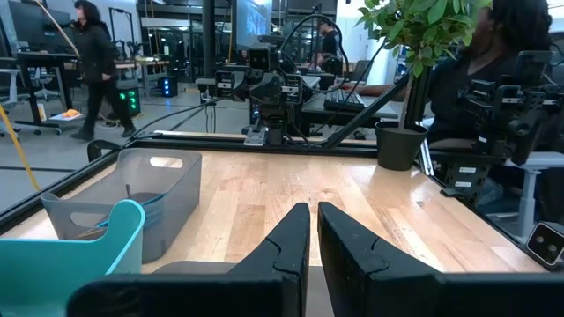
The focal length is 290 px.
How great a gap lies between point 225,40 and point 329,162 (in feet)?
2.423

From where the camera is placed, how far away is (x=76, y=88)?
4.003 metres

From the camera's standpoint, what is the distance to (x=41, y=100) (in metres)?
3.653

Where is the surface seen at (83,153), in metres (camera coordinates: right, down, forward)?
(-2.113, -0.083, 2.974)

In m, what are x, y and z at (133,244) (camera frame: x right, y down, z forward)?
(-0.105, 0.058, 0.197)

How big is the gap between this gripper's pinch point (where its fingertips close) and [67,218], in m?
0.290

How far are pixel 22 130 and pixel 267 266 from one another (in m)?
4.749

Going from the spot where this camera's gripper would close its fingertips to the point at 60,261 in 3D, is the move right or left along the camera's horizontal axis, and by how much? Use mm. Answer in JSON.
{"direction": "left", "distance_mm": 214}

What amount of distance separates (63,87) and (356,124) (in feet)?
13.905

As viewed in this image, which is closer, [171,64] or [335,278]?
[335,278]

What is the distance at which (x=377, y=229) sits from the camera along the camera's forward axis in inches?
17.37

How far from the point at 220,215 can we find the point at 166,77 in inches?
184.57

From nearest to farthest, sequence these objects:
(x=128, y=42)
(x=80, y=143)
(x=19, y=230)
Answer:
(x=19, y=230) → (x=80, y=143) → (x=128, y=42)

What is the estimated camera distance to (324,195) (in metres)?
0.541

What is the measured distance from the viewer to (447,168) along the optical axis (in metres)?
0.783

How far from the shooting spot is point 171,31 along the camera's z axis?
4.458 meters

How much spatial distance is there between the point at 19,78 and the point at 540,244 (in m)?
4.868

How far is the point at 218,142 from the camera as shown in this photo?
77.1cm

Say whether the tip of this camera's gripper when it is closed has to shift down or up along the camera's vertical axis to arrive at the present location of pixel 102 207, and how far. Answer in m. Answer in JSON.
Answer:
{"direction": "down", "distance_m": 0.027}

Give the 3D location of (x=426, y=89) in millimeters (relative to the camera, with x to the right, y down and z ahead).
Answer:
(344, -175, 689)

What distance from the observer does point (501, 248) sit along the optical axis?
40.7cm

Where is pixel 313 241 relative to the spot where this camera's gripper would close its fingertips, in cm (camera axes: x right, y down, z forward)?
(3.1, 9.4, 29.4)

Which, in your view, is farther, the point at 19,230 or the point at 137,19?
the point at 137,19

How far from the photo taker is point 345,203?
514 mm

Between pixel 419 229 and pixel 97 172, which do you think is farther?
pixel 97 172

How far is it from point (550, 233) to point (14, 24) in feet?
16.153

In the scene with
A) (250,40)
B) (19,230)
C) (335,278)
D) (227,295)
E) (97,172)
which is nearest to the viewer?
(227,295)
